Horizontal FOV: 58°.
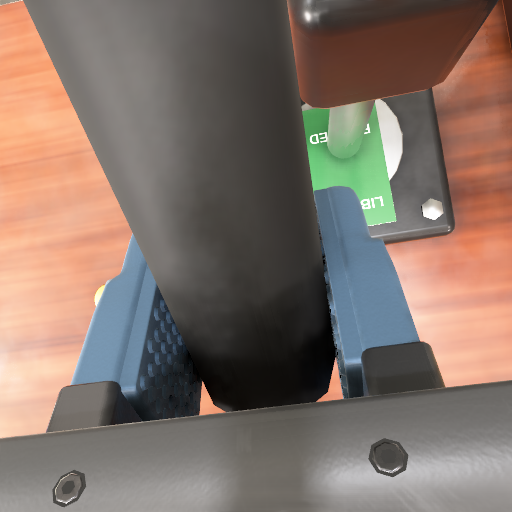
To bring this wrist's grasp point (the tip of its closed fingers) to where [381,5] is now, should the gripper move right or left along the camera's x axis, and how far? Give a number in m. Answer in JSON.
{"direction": "right", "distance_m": 0.030}

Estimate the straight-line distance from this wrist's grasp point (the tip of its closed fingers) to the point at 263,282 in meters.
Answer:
0.049

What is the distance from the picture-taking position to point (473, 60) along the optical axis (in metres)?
0.364

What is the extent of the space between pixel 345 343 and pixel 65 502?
0.049 m

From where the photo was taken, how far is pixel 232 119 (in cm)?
6.4

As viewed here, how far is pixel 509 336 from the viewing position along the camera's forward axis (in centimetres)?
35.3

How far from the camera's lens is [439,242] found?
36.2 centimetres

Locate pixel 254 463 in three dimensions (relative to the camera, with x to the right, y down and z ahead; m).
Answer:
(0.000, 0.027, 0.061)

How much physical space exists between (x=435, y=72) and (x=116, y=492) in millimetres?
148

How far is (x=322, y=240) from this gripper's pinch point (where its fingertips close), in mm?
33

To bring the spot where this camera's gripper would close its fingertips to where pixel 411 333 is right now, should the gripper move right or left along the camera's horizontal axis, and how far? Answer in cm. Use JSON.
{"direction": "right", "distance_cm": 2.7}

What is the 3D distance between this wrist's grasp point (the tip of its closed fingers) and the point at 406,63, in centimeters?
7.4

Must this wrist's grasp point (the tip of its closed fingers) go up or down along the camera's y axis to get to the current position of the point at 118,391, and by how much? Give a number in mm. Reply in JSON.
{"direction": "down", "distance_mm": 24}

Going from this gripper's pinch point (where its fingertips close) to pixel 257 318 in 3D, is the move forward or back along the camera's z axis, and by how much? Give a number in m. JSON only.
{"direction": "back", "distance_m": 0.044}

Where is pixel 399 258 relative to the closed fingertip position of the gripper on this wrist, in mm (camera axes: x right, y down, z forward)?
(114, 2, 234)

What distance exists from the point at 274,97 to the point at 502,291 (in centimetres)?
34.7

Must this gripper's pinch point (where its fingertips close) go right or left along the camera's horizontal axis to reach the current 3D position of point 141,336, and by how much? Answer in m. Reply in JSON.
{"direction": "left", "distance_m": 0.022}

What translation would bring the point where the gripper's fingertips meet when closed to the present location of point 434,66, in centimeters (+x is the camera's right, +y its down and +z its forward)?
(5.6, -5.9, 1.3)

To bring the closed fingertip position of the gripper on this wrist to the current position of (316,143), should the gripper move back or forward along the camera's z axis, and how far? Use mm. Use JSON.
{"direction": "forward", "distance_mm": 185}

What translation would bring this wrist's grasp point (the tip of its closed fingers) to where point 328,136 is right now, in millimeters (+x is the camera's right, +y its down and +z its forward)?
(45, -74, 156)
